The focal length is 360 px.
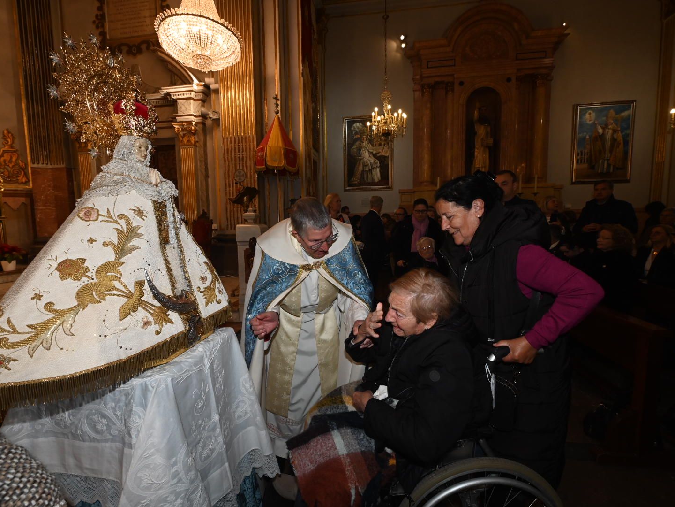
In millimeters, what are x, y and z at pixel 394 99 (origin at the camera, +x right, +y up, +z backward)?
(1931, 5145, -12029)

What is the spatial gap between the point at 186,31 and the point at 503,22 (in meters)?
9.82

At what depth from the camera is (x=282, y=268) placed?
2.49 m

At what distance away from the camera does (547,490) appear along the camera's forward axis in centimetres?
144

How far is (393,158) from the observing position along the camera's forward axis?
40.4 feet

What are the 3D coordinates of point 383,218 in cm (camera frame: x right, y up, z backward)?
(139, 104, -1085)

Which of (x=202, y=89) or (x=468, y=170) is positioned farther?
(x=468, y=170)

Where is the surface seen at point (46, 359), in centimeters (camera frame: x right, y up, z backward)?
(-94, -34, -116)

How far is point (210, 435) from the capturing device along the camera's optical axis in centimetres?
159

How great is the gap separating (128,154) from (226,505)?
1693mm

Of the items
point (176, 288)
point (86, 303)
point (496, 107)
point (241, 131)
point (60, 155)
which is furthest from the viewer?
point (496, 107)

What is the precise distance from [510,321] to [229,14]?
8640mm

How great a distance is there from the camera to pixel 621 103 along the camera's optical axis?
11.0m

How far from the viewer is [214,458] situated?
161cm

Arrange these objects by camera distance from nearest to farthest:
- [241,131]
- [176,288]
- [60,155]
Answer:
[176,288], [241,131], [60,155]

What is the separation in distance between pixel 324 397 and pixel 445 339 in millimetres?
750

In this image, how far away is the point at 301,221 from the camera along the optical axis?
7.18 ft

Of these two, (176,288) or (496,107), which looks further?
(496,107)

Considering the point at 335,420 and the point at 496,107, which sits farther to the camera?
the point at 496,107

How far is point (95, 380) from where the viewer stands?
3.91 feet

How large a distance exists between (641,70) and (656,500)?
13189 mm

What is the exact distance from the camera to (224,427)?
5.71 ft

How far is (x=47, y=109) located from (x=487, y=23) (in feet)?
41.8
